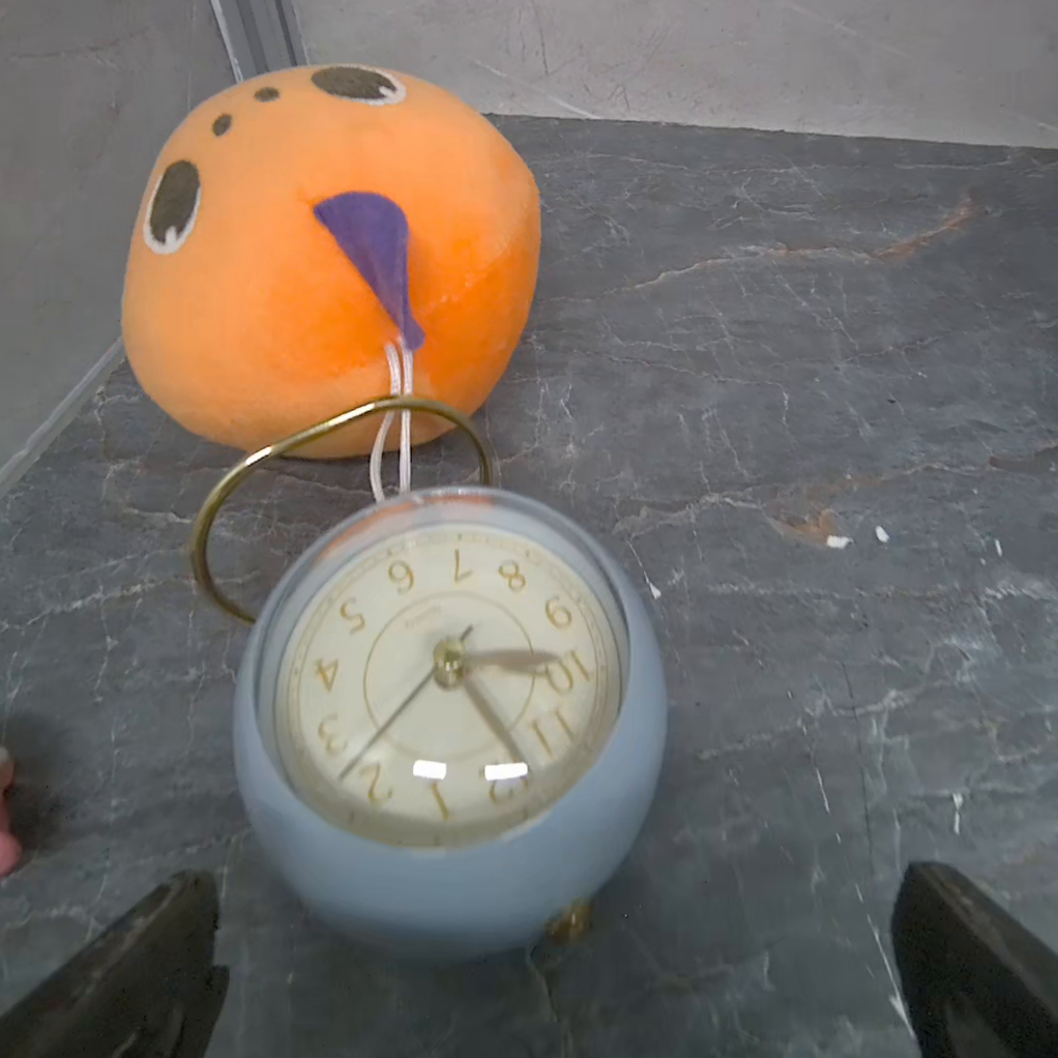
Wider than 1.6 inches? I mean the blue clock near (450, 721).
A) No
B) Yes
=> B) Yes
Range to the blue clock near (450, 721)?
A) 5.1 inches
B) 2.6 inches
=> A) 5.1 inches
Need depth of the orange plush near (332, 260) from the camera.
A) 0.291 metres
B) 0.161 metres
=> B) 0.161 metres
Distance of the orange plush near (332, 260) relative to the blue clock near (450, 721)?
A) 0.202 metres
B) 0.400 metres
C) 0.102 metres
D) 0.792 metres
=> C) 0.102 metres
